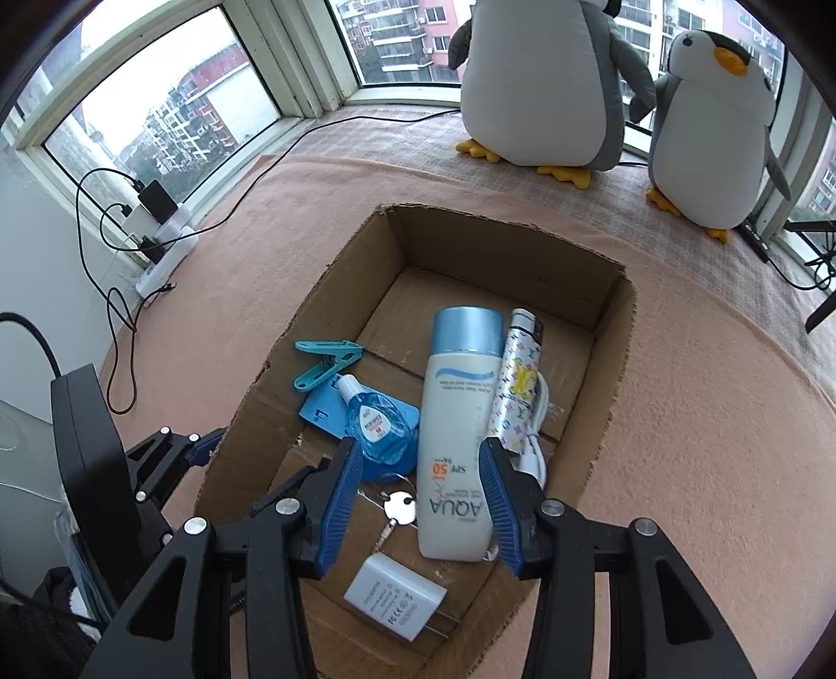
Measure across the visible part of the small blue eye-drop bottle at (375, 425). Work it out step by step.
Actual size ≈ 5.8 cm
Opposite edges: (339, 380), (401, 457)
Apparent size = √((401 - 339)² + (457 - 380)²) = 99 px
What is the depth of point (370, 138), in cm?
36.7
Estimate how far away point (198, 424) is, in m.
0.244
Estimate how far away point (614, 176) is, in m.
0.257
